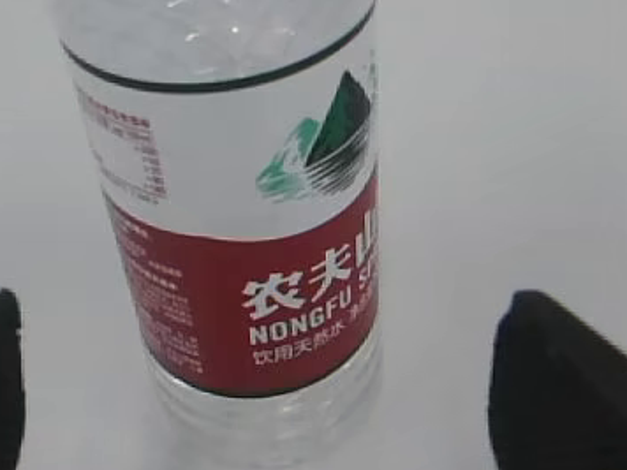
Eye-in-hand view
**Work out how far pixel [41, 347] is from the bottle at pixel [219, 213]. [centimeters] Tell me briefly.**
As the crow flies, pixel [41, 347] to the bottle at pixel [219, 213] is 12.3 centimeters.

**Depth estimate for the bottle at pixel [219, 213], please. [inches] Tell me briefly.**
In camera coordinates, the bottle at pixel [219, 213] has a depth of 6.4 inches.

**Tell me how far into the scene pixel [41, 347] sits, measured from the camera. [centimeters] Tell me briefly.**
From where the picture was taken, pixel [41, 347] is about 26.2 centimeters away.

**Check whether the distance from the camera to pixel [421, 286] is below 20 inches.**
Yes.

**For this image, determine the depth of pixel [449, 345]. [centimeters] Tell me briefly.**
The camera sees pixel [449, 345] at a depth of 25.6 centimeters.

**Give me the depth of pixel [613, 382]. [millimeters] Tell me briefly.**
The distance between the lens and pixel [613, 382] is 95 millimeters.

